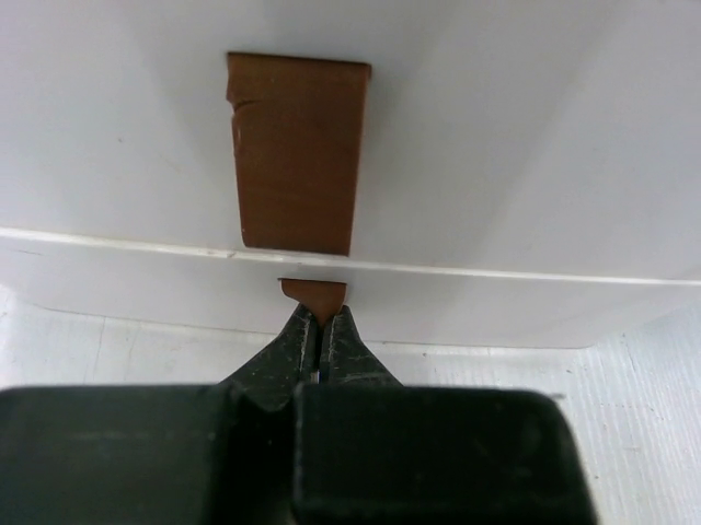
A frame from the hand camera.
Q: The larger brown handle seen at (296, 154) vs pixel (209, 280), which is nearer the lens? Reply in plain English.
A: Between the larger brown handle seen at (296, 154) and pixel (209, 280), the one that comes first in depth is the larger brown handle seen at (296, 154).
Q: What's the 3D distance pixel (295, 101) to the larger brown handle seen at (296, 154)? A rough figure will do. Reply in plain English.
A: The Euclidean distance from pixel (295, 101) to the larger brown handle seen at (296, 154) measures 1 cm.
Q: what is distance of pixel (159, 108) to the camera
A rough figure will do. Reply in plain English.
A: Relative to the camera, pixel (159, 108) sits at a depth of 8 cm.
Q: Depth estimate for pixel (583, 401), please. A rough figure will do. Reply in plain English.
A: Looking through the camera, pixel (583, 401) is about 18 cm away.
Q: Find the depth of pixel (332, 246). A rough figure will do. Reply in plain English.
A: Pixel (332, 246) lies at roughly 9 cm from the camera.
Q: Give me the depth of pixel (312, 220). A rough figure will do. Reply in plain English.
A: The camera is separated from pixel (312, 220) by 9 cm.
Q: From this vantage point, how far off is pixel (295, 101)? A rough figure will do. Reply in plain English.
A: From the viewpoint of this photo, pixel (295, 101) is 7 cm away.
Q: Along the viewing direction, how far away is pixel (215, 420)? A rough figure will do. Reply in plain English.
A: Pixel (215, 420) lies at roughly 4 cm from the camera.
